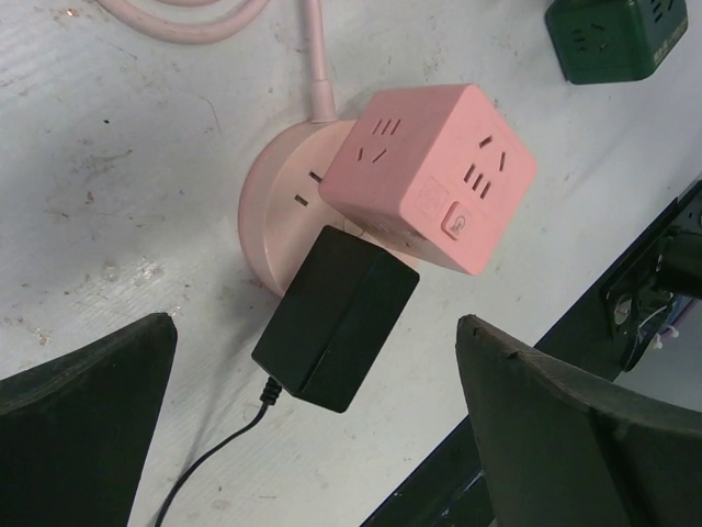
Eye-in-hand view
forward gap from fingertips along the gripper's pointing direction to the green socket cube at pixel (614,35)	21.3 centimetres
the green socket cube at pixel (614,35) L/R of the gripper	right
